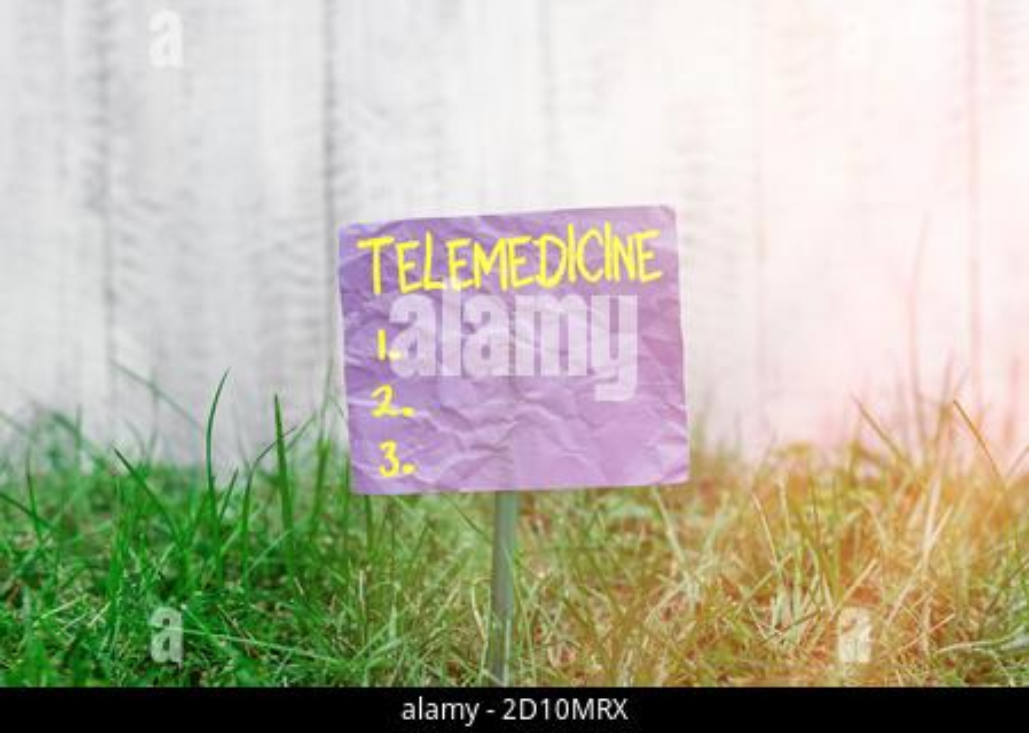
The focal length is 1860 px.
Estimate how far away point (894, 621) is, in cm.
65.0
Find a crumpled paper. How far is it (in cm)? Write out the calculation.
Location: (509, 404)
Endpoints: (344, 353), (684, 381)
Apparent span = sqrt((684 - 344)^2 + (381 - 353)^2) = 341 px
Actual span ≈ 10.9 cm
Distance = focal length * actual span / apparent span = 1860 * 10.9 / 341 = 59.5 cm
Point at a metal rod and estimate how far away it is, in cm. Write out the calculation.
Location: (503, 585)
Endpoints: (500, 686), (507, 491)
Apparent span = sqrt((507 - 500)^2 + (686 - 491)^2) = 195 px
Actual span ≈ 6.3 cm
Distance = focal length * actual span / apparent span = 1860 * 6.3 / 195 = 60.1 cm
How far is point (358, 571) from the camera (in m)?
0.667
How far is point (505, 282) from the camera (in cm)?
59.8
